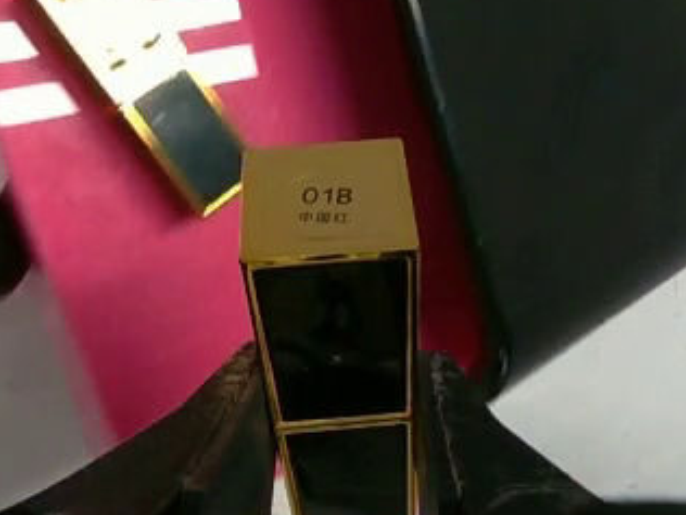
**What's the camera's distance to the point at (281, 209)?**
11.7 centimeters.

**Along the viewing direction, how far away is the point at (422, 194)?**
24.5 centimeters.

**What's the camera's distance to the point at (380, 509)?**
15.1 centimeters.

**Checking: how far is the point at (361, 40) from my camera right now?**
24.6 centimeters.

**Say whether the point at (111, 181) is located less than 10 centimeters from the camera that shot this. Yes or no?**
No.

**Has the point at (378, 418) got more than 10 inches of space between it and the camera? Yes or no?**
No.

